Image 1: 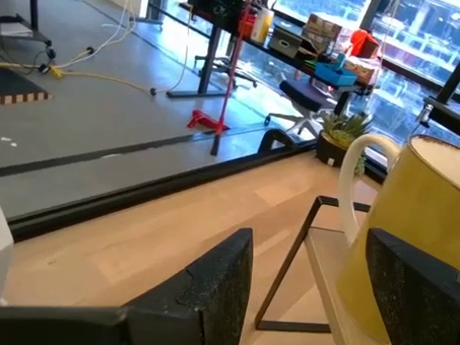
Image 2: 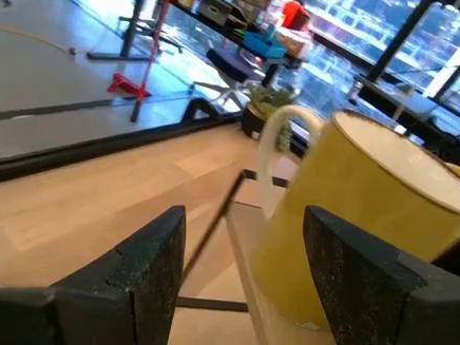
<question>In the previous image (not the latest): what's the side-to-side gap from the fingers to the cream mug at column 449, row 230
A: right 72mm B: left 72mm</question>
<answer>A: right 72mm</answer>
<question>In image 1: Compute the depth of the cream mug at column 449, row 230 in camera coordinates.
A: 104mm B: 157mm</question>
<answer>B: 157mm</answer>
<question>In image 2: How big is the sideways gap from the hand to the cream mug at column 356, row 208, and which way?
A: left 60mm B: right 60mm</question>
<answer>B: right 60mm</answer>
